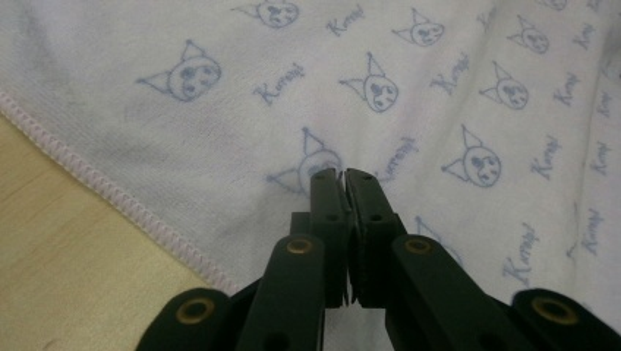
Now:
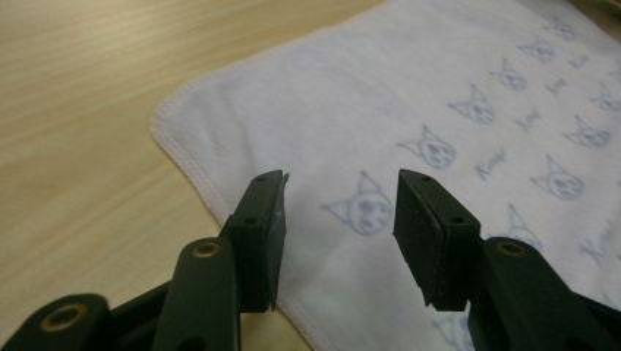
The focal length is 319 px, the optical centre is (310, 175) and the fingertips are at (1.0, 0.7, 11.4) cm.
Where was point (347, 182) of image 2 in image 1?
[169, 52]
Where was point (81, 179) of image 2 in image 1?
out of view
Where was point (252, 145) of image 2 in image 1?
[44, 26]
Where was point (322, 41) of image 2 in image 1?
out of view
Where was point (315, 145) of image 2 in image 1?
[130, 20]
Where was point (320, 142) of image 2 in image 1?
[136, 17]
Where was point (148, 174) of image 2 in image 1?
out of view
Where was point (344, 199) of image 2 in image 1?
[165, 70]
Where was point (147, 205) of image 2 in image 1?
out of view
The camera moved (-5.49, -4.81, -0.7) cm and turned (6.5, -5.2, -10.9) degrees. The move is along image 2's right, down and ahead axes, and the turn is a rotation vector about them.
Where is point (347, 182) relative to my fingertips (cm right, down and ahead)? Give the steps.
Match in image 1: (169, 52)
Lens distortion: small
With the camera's turn undone = (169, 52) rotated by (-6.5, 5.2, 10.9) degrees = (227, 75)
Shift in x = 227 − 347 = -120 px
Pixels from centre = 227 − 310 = -83 px
Depth = (focal length × move right − pixels from centre × move ahead) / shift = (319 × (-5.49) − (-83) × (-0.7)) / (-120) = (-1751.31 − 58.1) / (-120) = -1809.41 / (-120) = 15.1 cm
Right of the camera = (x − centre x) × depth / focal length = (347 − 310) × 15.1 / 319 = 1.8 cm
Down from the camera = (y − centre y) × depth / focal length = (182 − 175) × 15.1 / 319 = 0.3 cm
Offset = (right, down, depth) − fingertips = (1.8, 0.3, 15.1) − (1.0, 0.7, 11.4) = (0.8, -0.4, 3.7) cm
Between the fingers? no
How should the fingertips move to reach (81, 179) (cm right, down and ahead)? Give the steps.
Match in image 1: out of view, so can't triangulate
Depth by eye ≈ 12.3 cm
Right of the camera = (x − centre x) × depth / focal length = (81 − 310) × 12.3 / 319 = -8.8 cm
Down from the camera = (y − centre y) × depth / focal length = (179 − 175) × 12.3 / 319 = 0.2 cm
Offset = (right, down, depth) − fingertips = (-8.8, 0.2, 12.3) − (1.0, 0.7, 11.4) = (-9.8, -0.5, 0.9) cm
Between the fingers? no
